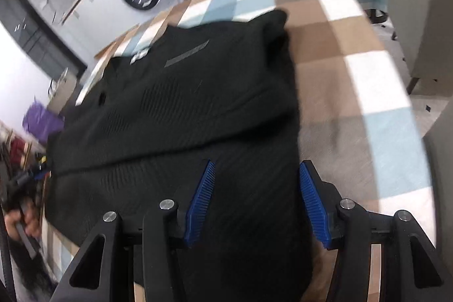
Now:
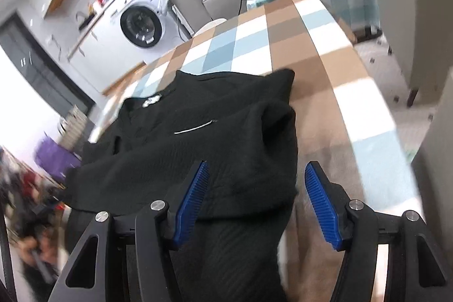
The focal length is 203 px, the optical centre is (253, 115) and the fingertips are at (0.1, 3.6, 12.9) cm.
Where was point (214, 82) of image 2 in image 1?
[208, 35]
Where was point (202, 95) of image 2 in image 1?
[194, 47]
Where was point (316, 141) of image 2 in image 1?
[323, 110]
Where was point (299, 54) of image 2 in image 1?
[307, 18]
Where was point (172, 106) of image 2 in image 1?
[161, 58]
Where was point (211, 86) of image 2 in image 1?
[204, 39]
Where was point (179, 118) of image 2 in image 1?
[169, 68]
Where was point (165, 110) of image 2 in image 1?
[154, 62]
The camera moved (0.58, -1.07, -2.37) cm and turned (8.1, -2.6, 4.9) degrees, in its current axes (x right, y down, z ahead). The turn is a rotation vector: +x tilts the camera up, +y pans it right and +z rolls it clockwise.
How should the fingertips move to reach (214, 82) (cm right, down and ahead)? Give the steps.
In image 1: (208, 35)
Lens distortion: small
With the camera's turn undone = (208, 35) rotated by (-8.1, 2.6, -4.9) degrees = (214, 71)
Shift in y = 71 − 82 = -11 px
Pixels from centre = 71 − 115 = -44 px
Depth = (focal length × move down − pixels from centre × move ahead) / shift = (203 × (-1.07) − (-44) × (-2.37)) / (-11) = (-217.21 − 104.28) / (-11) = -321.49 / (-11) = 29.2 cm
Right of the camera = (x − centre x) × depth / focal length = (214 − 253) × 29.2 / 203 = -5.6 cm
Down from the camera = (y − centre y) × depth / focal length = (82 − 115) × 29.2 / 203 = -4.7 cm
From the fingertips = (right, down, depth) − fingertips = (-5.6, -4.7, 29.2) − (0.1, 3.6, 12.9) = (-5.7, -8.3, 16.3) cm
Would the fingertips close on that exact spot? no
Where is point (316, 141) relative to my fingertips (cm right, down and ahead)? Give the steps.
In image 1: (323, 110)
Lens distortion: small
With the camera's turn undone = (323, 110) rotated by (-8.1, 2.6, -4.9) degrees = (334, 132)
Shift in x = 334 − 316 = 18 px
Pixels from centre = 334 − 253 = 81 px
Depth = (focal length × move right − pixels from centre × move ahead) / shift = (203 × 0.58 − 81 × (-2.37)) / 18 = (117.74 − (-191.97)) / 18 = 309.71 / 18 = 17.2 cm
Right of the camera ≈ 5.5 cm
Down from the camera ≈ 2.3 cm
From the fingertips = (right, down, depth) − fingertips = (5.5, 2.3, 17.2) − (0.1, 3.6, 12.9) = (5.4, -1.3, 4.3) cm
Would the fingertips close on that exact spot? no
